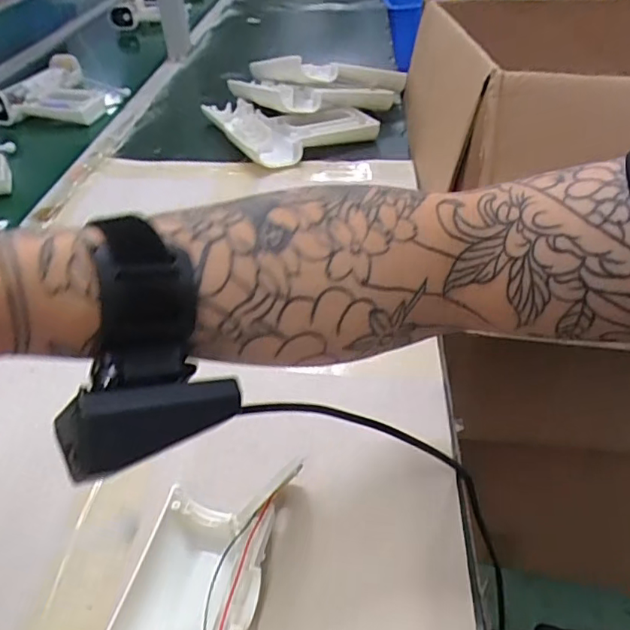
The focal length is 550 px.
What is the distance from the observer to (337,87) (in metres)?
0.82

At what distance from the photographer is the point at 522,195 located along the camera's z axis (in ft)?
0.82

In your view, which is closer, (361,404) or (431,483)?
(431,483)

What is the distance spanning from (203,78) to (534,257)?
104.8 centimetres

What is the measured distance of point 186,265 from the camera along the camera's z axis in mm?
211

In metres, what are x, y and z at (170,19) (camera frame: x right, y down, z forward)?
(-0.303, -0.620, 1.156)

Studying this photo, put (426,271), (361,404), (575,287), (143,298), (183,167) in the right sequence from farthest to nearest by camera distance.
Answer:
(183,167) → (361,404) → (426,271) → (575,287) → (143,298)

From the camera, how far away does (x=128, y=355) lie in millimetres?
212

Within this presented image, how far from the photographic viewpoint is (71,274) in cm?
19.1

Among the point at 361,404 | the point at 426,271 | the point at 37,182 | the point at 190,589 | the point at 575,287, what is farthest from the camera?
the point at 37,182

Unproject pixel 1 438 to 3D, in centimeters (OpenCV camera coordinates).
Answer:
(-21.0, 8.3, 37.0)

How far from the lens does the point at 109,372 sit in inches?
8.32

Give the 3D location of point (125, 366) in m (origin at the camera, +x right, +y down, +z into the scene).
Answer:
(-0.073, 0.020, 0.212)

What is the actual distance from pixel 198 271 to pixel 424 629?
8.82 inches

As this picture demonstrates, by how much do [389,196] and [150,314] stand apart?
12.5 cm

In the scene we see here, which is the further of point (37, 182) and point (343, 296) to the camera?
point (37, 182)

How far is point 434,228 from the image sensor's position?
262mm

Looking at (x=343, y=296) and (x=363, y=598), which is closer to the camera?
(x=343, y=296)

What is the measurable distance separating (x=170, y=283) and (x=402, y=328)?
0.12 meters

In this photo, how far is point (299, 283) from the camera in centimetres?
23.4

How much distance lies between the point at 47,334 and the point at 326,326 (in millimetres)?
112

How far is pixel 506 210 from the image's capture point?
25.3cm

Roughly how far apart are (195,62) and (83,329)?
1.08m
